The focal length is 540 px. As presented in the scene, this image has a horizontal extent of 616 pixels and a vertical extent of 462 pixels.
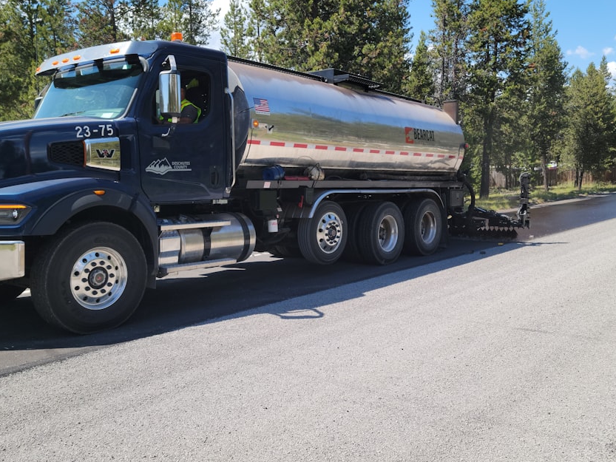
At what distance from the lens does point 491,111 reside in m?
28.9

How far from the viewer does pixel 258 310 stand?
20.4 ft

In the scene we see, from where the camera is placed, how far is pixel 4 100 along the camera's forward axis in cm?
2093

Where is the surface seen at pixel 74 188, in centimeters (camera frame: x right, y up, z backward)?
(-227, 41, -515)

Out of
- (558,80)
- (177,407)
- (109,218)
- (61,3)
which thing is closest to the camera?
(177,407)

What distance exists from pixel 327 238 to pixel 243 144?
2281mm

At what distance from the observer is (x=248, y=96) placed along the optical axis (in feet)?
23.2

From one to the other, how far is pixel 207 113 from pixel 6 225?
2.72 meters

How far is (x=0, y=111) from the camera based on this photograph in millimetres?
21152

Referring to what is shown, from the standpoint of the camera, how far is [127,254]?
559 centimetres

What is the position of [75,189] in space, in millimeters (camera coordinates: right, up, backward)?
(-2264, 403, -5156)

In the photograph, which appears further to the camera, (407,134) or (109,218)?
(407,134)

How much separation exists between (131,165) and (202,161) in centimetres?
101

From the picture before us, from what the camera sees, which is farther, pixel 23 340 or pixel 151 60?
pixel 151 60

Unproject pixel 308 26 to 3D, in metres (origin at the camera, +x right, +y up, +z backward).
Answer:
(-0.01, 7.18, -18.78)

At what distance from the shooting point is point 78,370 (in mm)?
4305

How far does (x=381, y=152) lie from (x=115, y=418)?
706 cm

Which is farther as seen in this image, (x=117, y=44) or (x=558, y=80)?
(x=558, y=80)

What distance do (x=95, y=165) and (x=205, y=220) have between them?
165 cm

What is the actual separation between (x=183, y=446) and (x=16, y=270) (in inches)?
108

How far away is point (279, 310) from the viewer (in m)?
6.23

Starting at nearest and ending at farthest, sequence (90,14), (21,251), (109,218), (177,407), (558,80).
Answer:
(177,407) < (21,251) < (109,218) < (90,14) < (558,80)

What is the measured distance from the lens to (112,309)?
17.9 ft
